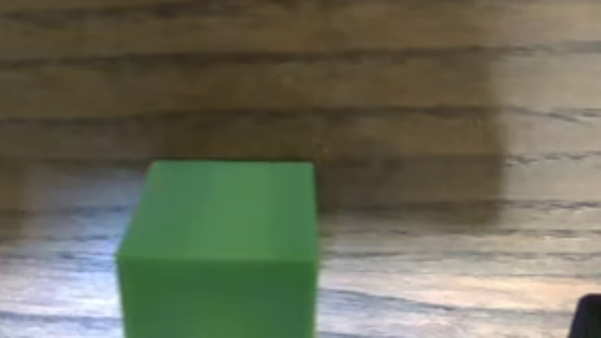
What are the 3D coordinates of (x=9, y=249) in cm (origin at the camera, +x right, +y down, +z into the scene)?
(-5.1, 1.4, 12.0)

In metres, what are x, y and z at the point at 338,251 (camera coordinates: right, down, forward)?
(0.006, 0.014, 0.123)

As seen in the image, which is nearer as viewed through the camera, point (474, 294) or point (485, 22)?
point (485, 22)

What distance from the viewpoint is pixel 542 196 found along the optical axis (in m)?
0.120

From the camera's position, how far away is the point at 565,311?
5.11 inches

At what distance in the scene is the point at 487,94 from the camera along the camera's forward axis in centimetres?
11.1

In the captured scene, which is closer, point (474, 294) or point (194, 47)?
point (194, 47)

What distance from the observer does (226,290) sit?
9.2 centimetres

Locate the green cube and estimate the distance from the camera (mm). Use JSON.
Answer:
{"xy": [219, 283], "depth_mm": 92}

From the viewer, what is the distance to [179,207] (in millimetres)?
100

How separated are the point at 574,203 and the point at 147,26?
0.077 m

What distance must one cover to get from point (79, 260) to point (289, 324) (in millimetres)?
45

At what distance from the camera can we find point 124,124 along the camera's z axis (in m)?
0.111

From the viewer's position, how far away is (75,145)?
0.367 feet

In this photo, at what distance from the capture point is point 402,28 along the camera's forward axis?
0.347ft

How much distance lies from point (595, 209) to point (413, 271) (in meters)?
0.033

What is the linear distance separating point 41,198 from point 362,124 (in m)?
0.055
